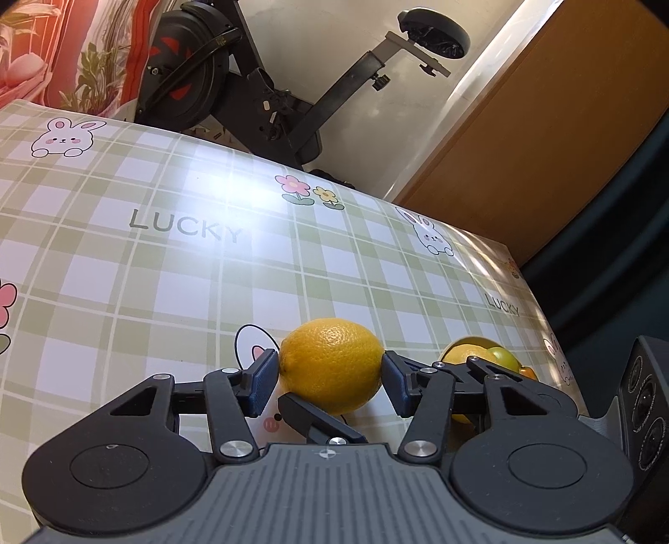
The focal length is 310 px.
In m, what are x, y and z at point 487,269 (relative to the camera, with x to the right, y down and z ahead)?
(0.249, -0.021, 0.443)

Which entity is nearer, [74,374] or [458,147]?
[74,374]

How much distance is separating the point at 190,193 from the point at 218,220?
0.038 metres

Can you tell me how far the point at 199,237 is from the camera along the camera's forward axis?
0.704 feet

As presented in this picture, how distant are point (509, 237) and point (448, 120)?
41.7cm

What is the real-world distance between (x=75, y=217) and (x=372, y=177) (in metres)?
1.217

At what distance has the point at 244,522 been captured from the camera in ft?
0.129

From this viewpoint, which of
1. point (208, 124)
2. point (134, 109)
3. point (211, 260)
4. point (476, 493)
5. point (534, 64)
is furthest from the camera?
point (208, 124)

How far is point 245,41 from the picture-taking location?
2.272 feet

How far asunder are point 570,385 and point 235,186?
55.4cm

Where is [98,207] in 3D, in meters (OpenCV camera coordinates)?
(-0.169, -0.056, 0.181)

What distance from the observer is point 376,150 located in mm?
1175

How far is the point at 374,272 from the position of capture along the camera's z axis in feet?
0.951

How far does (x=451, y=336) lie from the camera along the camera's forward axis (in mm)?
289

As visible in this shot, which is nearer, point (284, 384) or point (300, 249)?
point (284, 384)

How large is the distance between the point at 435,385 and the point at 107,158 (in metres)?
0.295

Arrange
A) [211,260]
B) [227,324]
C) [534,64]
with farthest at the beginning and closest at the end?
[534,64] → [211,260] → [227,324]

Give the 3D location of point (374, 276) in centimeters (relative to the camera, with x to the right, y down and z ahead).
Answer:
(4.3, -0.6, 28.7)

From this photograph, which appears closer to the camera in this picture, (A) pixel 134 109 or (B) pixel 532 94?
(B) pixel 532 94

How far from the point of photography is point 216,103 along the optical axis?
0.861 meters

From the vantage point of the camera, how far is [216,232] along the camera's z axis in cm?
22.6

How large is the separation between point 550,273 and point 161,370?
697 mm

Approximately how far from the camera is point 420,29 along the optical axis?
53.6 cm
